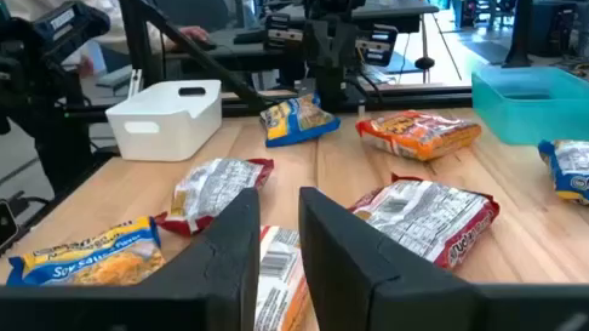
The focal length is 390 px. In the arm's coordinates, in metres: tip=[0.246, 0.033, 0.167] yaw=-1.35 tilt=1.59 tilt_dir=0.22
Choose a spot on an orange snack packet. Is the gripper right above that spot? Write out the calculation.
Orange snack packet: at (279, 241)
Going straight down, the gripper lands: below the image
Offset right in the image ≈ 0.007 m
Offset up in the image ≈ 0.190 m
Image right, in the arm's axes = (cos(yaw), sin(yaw)) = (cos(-1.35), sin(-1.35)) = (0.219, -0.976)
Image up, in the arm's axes = (-sin(yaw), cos(yaw)) = (0.976, 0.219)
Move = offset right × image right + offset up × image up = 0.007 × (0.219, -0.976) + 0.190 × (0.976, 0.219) = (0.187, 0.035) m
New position = tip + move = (0.246, 0.033) + (0.187, 0.035) = (0.433, 0.068) m
Distance to move = √(0.187² + 0.035²) = 0.190 m
Lined up (within 0.02 m)? 0.190 ≥ 0.02, so no
